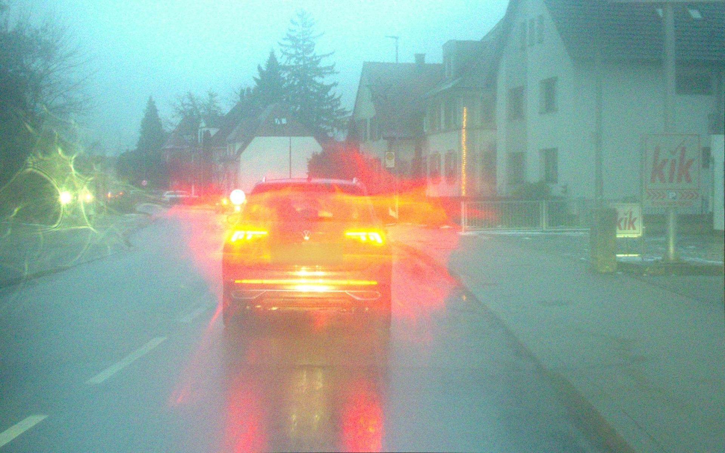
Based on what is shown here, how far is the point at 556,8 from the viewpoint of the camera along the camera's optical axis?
52.2m

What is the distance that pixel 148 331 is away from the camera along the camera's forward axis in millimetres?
12947

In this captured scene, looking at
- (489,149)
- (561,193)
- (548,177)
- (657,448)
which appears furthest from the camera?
(489,149)

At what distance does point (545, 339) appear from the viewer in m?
12.7

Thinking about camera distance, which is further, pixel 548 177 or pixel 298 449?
pixel 548 177

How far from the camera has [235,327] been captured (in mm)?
12842

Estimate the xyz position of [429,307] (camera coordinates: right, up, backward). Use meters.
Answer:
(0.68, -0.84, -12.83)

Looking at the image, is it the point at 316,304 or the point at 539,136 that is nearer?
the point at 316,304

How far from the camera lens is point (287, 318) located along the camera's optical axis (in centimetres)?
1279

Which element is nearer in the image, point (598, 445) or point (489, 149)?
point (598, 445)

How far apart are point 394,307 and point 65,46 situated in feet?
45.3

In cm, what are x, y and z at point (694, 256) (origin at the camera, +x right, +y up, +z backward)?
(557, -58, -2152)

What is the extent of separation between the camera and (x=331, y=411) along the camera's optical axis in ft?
42.2

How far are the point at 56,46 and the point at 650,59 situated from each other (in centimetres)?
2964

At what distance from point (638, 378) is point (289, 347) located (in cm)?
402

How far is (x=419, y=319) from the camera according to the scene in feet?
41.9

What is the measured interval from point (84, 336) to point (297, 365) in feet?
7.37

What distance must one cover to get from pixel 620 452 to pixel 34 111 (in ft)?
59.8

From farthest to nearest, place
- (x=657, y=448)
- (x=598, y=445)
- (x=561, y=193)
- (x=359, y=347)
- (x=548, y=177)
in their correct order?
1. (x=548, y=177)
2. (x=561, y=193)
3. (x=359, y=347)
4. (x=598, y=445)
5. (x=657, y=448)

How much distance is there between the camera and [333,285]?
12.8 metres

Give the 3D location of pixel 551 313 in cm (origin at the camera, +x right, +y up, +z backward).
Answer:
(229, -110, -1551)

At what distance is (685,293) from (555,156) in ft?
119

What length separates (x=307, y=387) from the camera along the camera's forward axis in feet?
42.0
